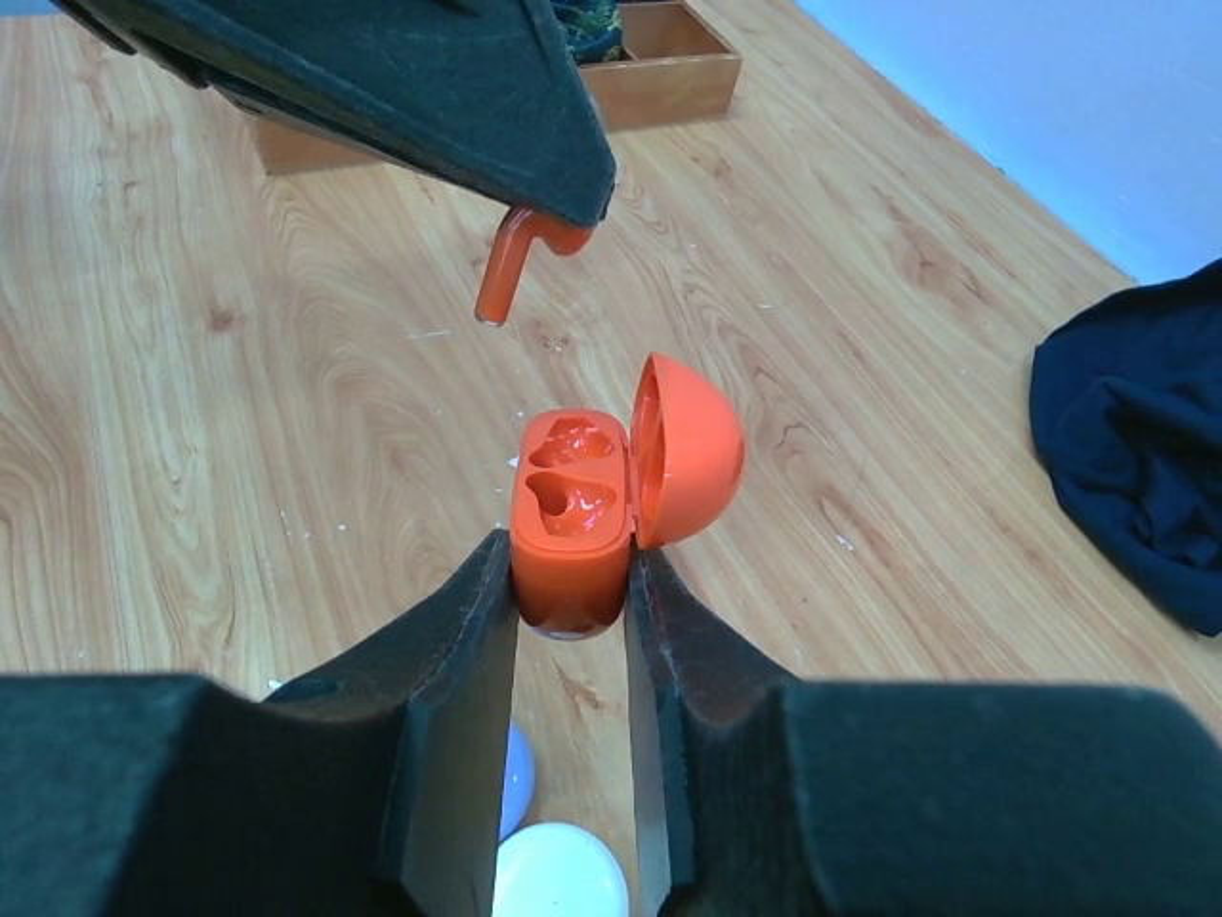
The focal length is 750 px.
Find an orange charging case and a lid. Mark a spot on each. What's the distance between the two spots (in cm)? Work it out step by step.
Orange charging case: pixel (596, 482), depth ≈ 13.1 cm
Lid: pixel (684, 440), depth ≈ 11.8 cm
Gap across the image ≈ 1.6 cm
Depth gap = 13.1 - 11.8 = 1.3 cm
Straight-line distance = √(gap across the image² + depth gap²) = √(1.6² + 1.3²) = 2.1 cm
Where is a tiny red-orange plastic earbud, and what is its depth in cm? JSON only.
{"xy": [524, 224], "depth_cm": 12.9}
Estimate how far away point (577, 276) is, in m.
0.443
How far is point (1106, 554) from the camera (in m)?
0.376
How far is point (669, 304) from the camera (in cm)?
44.0
